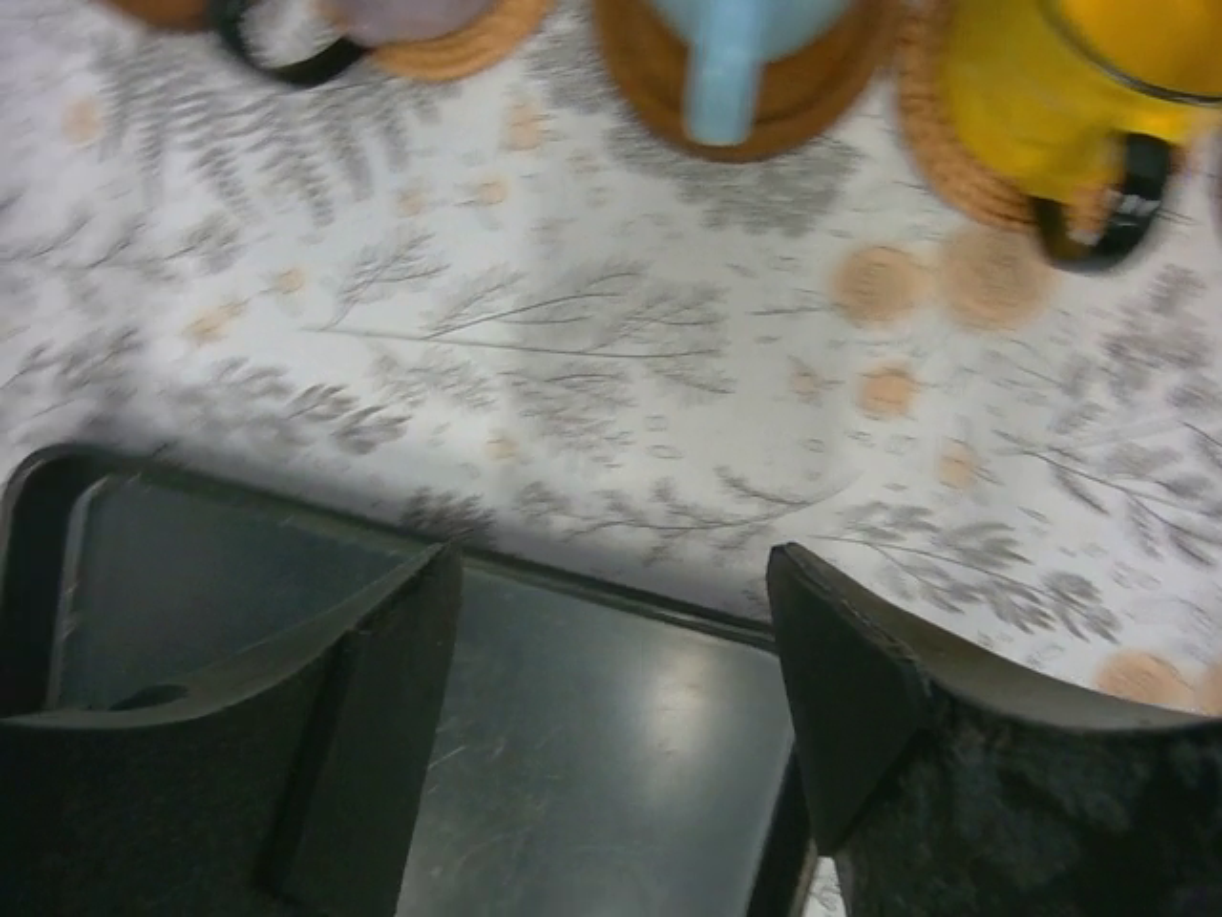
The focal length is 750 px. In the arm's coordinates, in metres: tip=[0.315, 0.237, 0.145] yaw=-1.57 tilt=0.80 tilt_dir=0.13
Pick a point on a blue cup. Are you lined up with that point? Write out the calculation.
Blue cup: at (736, 48)
Where the gripper would land if it went straight down: (667, 488)
Offset right in the picture ≈ 0.023 m
Offset up in the picture ≈ 0.112 m
Picture right, in the arm's axes = (cos(yaw), sin(yaw)) = (cos(-1.57), sin(-1.57)) = (0.001, -1.000)
Picture up, in the arm's axes = (-sin(yaw), cos(yaw)) = (1.000, 0.001)
Move = offset right × picture right + offset up × picture up = 0.023 × (0.001, -1.000) + 0.112 × (1.000, 0.001) = (0.112, -0.023) m
New position = tip + move = (0.315, 0.237) + (0.112, -0.023) = (0.427, 0.214) m
Length of the move = √(0.112² + (-0.023)²) = 0.114 m
Lined up (within 0.02 m)? 0.114 ≥ 0.02, so no
